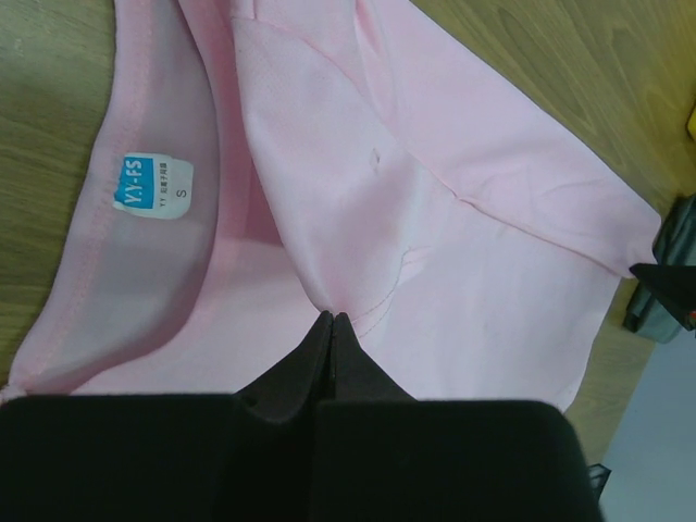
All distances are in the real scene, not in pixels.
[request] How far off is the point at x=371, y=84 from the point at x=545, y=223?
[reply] 23.3 cm
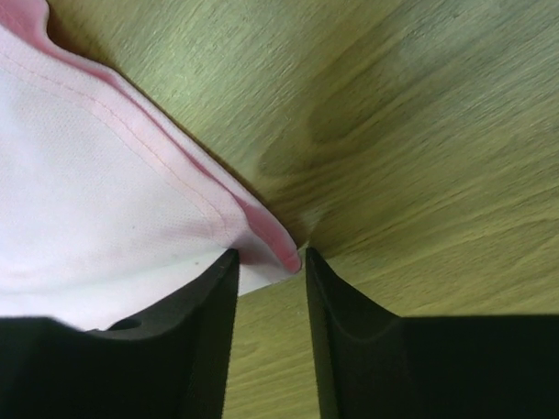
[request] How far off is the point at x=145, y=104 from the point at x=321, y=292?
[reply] 8.7 cm
